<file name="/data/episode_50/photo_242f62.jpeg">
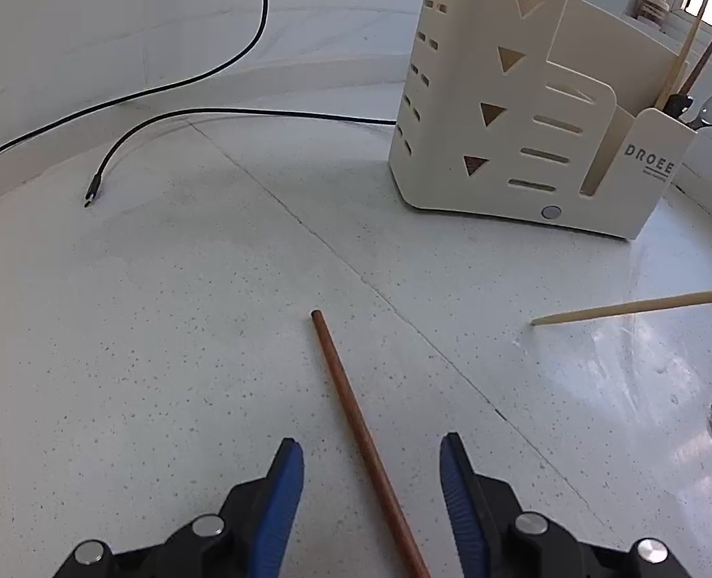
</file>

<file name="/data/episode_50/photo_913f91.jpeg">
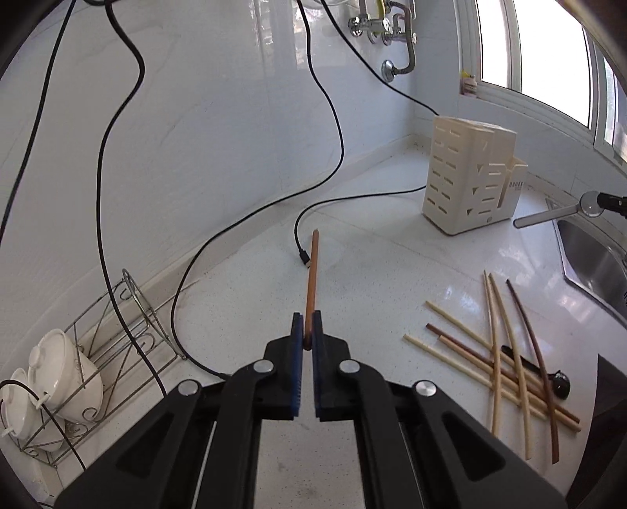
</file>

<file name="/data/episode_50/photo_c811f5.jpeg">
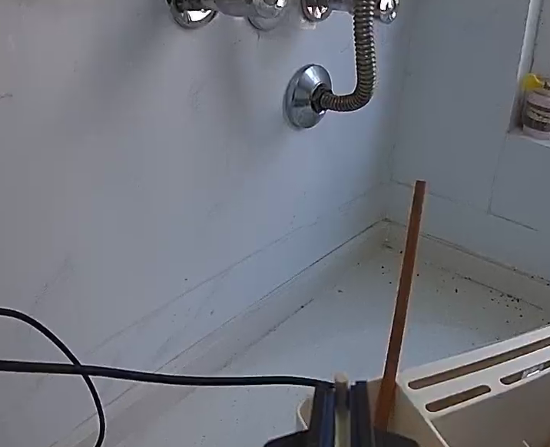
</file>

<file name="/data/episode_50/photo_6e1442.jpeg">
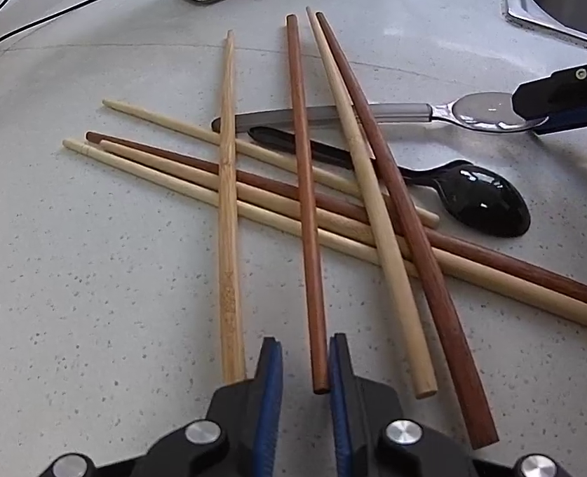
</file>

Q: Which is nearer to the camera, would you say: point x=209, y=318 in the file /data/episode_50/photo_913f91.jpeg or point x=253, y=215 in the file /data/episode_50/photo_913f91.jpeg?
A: point x=209, y=318 in the file /data/episode_50/photo_913f91.jpeg
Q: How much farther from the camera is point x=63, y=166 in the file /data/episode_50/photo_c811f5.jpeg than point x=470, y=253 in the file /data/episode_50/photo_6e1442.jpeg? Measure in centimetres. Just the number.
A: 13.8
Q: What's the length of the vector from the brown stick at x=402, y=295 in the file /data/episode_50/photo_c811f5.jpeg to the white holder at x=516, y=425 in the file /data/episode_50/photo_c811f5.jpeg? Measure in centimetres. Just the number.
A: 12.2
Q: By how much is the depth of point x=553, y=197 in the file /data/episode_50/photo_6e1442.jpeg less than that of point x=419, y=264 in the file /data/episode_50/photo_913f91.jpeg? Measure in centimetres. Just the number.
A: 12.7
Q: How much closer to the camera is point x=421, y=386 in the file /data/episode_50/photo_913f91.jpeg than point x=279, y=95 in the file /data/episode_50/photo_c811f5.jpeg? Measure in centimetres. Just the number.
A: 35.9
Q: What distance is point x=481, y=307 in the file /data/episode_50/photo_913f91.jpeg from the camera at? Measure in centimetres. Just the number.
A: 22.6
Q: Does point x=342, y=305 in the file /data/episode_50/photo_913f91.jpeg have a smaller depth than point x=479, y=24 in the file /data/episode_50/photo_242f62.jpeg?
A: No
